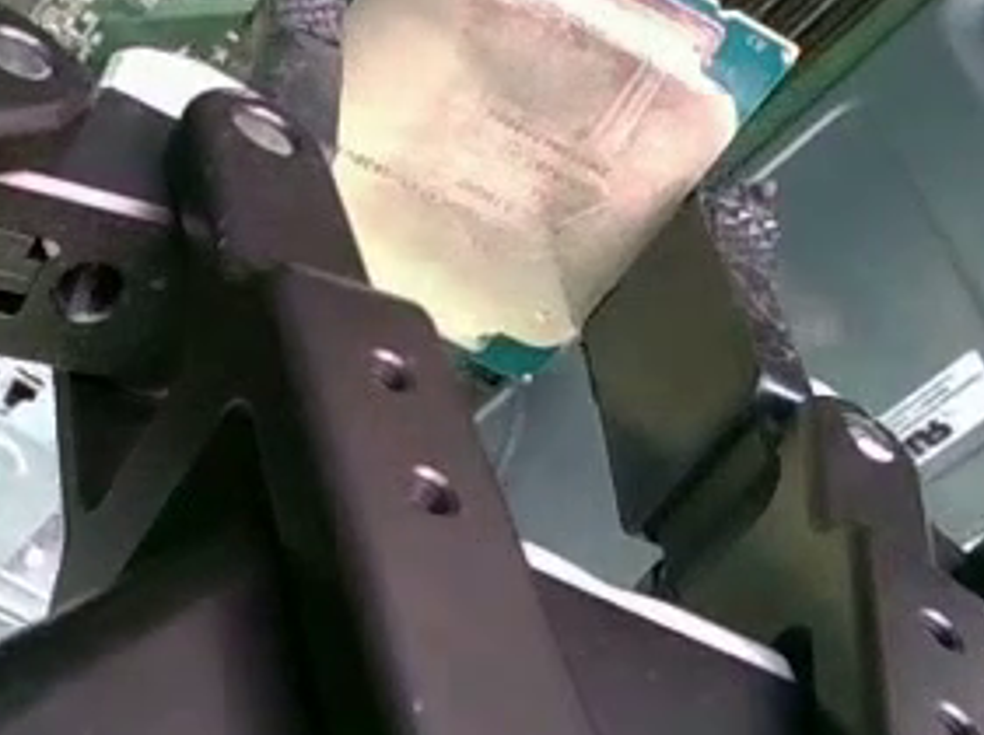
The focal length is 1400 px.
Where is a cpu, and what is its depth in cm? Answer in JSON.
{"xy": [534, 141], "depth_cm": 14.5}
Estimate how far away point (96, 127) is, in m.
0.111
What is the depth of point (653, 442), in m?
0.138
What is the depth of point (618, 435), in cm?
14.5
